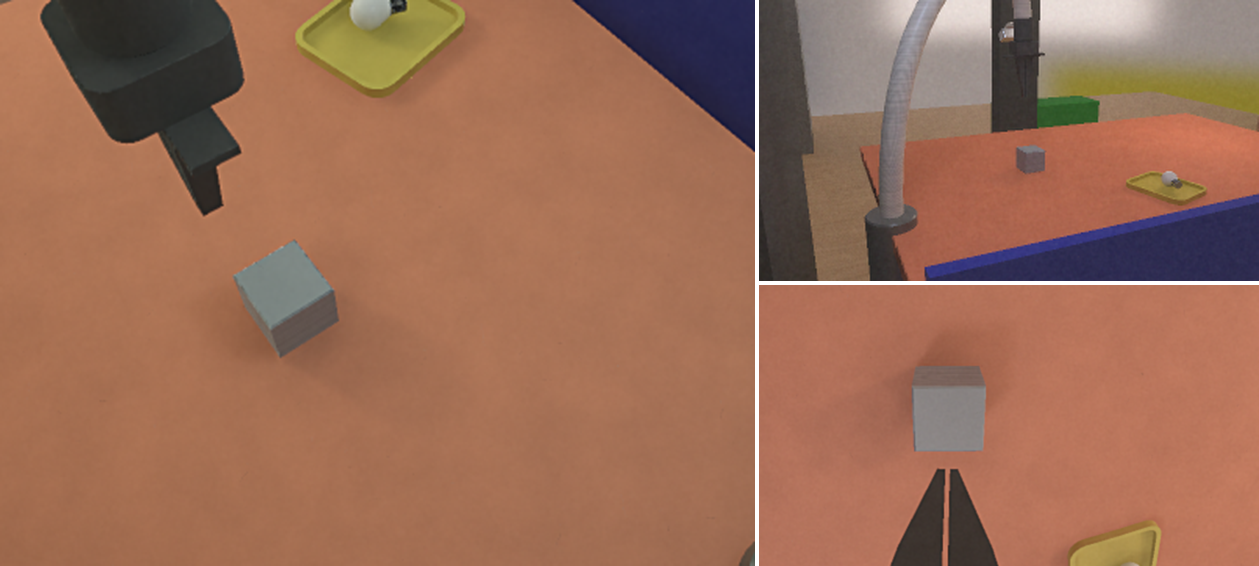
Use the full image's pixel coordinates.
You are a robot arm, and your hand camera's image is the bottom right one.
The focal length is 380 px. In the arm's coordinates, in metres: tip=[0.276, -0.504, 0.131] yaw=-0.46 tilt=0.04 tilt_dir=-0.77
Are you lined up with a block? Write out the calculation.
Block: at (948, 409)
Going straight down, the gripper lands at: (942, 362)
Gap right in the picture ≈ 0.004 m
Gap up in the picture ≈ -0.020 m
Picture right, in the arm's axes = (cos(yaw), sin(yaw)) = (cos(-0.46), sin(-0.46)) = (0.896, -0.444)
Picture up, in the arm's axes = (-sin(yaw), cos(yaw)) = (0.444, 0.896)
Move = gap right · picture right + gap up · picture up = 0.004 · (0.896, -0.444) + (-0.020) · (0.444, 0.896) = (-0.005, -0.020) m
Goal = tip + move = (0.276, -0.504) + (-0.005, -0.020) = (0.271, -0.524) m
Distance to move = √((-0.005)² + (-0.020)²) = 0.021 m
Lined up (within 0.02 m)? 0.021 ≥ 0.02, so no
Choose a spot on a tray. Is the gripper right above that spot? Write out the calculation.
Tray: at (1104, 561)
Going straight down, the gripper lands at: (942, 362)
Gap right in the picture ≈ 0.199 m
Gap up in the picture ≈ -0.237 m
Picture right, in the arm's axes = (cos(yaw), sin(yaw)) = (cos(-0.46), sin(-0.46)) = (0.896, -0.444)
Picture up, in the arm's axes = (-sin(yaw), cos(yaw)) = (0.444, 0.896)
Move = gap right · picture right + gap up · picture up = 0.199 · (0.896, -0.444) + (-0.237) · (0.444, 0.896) = (0.073, -0.301) m
Goal = tip + move = (0.276, -0.504) + (0.073, -0.301) = (0.349, -0.805) m
Distance to move = √(0.073² + (-0.301)²) = 0.310 m
Lined up (within 0.02 m)? 0.310 ≥ 0.02, so no
